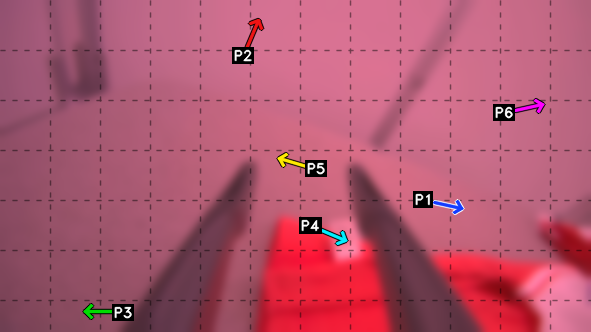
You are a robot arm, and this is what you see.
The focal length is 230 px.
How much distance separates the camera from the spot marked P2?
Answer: 614 millimeters.
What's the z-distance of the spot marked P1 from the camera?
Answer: 371 millimeters.
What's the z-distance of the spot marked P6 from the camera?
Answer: 692 millimeters.
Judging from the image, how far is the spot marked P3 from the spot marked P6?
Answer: 1120 millimeters.
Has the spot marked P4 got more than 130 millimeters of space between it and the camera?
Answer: Yes.
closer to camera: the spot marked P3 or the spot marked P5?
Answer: The spot marked P3.
